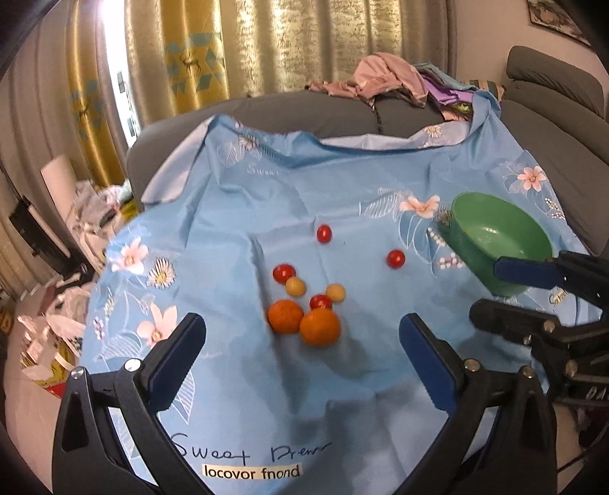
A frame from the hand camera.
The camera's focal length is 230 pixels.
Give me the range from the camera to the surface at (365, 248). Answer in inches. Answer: Around 14.3in.
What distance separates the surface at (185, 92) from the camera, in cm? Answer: Maybe 72.4cm.
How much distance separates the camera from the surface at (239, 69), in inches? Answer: Looks like 29.5in.
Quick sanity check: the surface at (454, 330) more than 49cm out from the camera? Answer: no
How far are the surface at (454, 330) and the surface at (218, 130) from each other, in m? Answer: 0.635m
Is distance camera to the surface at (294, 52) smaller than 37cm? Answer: no
